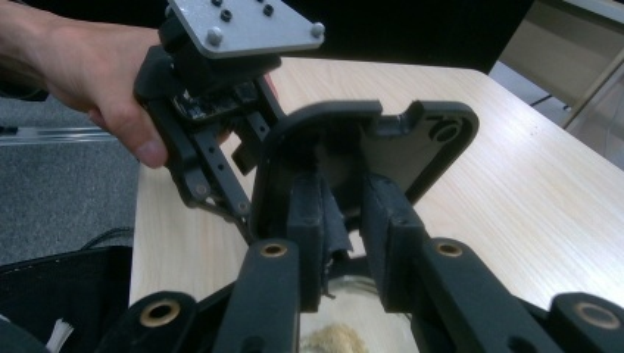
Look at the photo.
Given 0.3 m, is pixel (530,115) nearer the camera than that? Yes or no?
Answer:
no
I need to know: is pixel (499,52) over 2 m from the camera? Yes or no?
Answer:
no
delta depth pixel (383,80) vs pixel (345,130)?
Answer:
0.413 m
Which lies at the greater depth: pixel (487,137) or pixel (434,293)?
Answer:
pixel (487,137)
Distance of pixel (530,115) relative to pixel (487,137)?
Answer:
0.146 m
